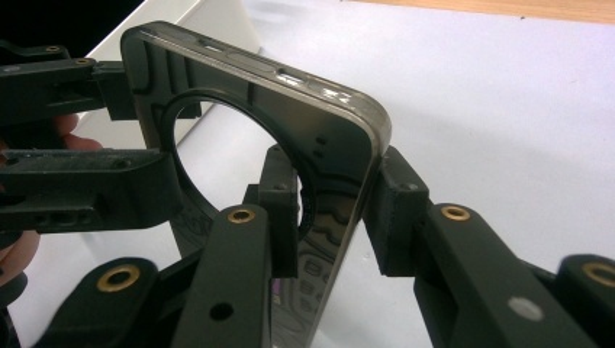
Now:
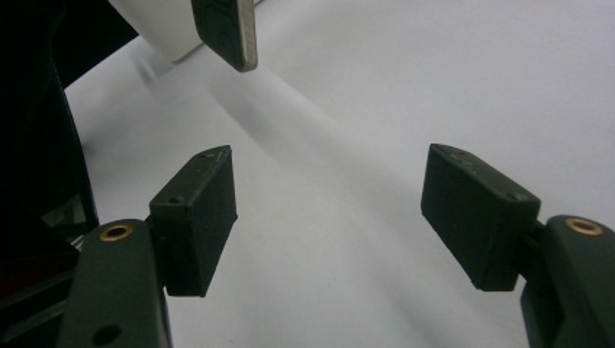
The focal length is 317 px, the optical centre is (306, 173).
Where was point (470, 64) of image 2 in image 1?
hidden
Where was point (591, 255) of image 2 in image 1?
on the gripper
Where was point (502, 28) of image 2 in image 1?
[467, 172]
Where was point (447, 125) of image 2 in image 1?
hidden
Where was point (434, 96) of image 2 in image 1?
hidden
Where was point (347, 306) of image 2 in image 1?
out of view
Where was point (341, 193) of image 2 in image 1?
out of view
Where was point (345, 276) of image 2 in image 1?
out of view
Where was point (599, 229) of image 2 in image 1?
on the gripper
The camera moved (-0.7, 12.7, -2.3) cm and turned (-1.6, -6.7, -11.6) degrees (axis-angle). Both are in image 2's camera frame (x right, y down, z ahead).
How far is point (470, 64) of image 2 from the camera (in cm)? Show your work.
Same point in image 1: hidden, so can't triangulate
Estimated depth: about 22.3 cm
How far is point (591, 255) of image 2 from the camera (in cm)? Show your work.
Same point in image 1: it moves with the camera, so can't triangulate
Estimated depth: about 5.9 cm
